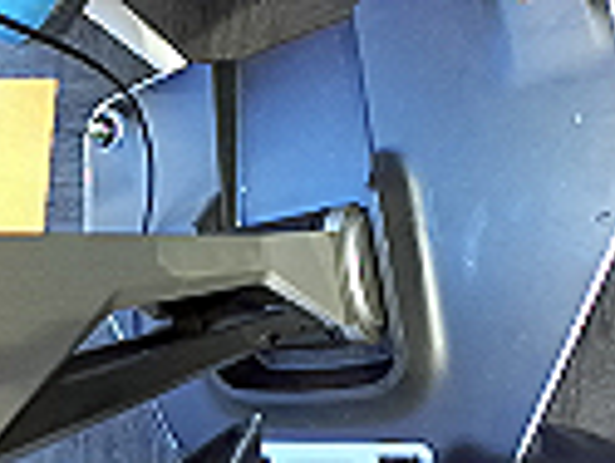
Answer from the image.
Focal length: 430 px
The surface at 578,56 appears at a camera distance of 368 millimeters.
Measured point to point, the surface at 573,115 and the surface at 597,120 are 20 millimeters apart.
The z-distance from the camera to the surface at 573,115 is 365 millimeters.
The range from the camera to the surface at 238,273 is 268 millimeters.
